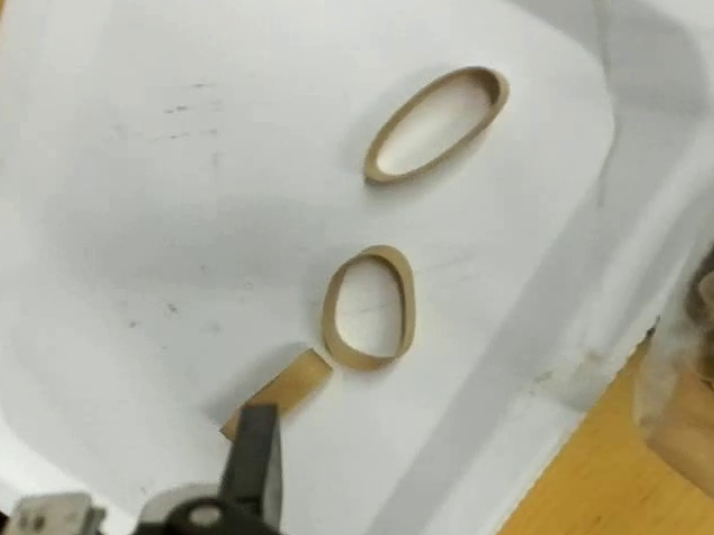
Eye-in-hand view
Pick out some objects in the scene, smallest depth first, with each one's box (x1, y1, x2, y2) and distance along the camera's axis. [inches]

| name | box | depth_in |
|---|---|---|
| tan rubber band | [363, 66, 509, 185] | 10.6 |
| tan rubber band | [321, 245, 416, 372] | 11.8 |

